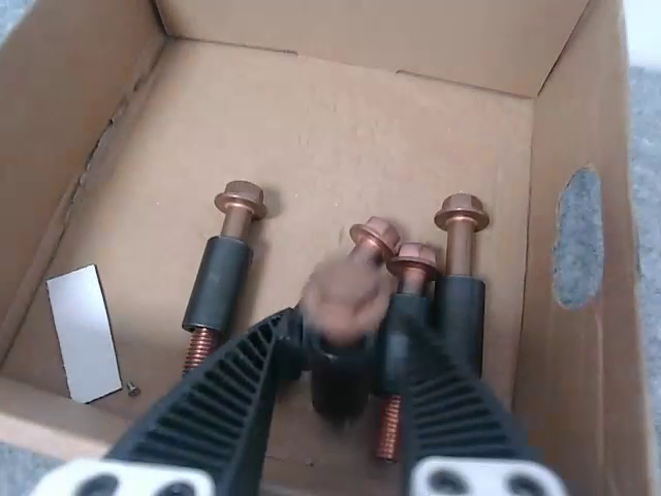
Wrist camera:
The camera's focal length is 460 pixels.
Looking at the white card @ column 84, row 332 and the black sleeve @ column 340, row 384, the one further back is the white card.
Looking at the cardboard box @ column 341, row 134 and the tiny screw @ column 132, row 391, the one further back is the cardboard box.
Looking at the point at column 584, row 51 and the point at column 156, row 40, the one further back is the point at column 156, row 40.
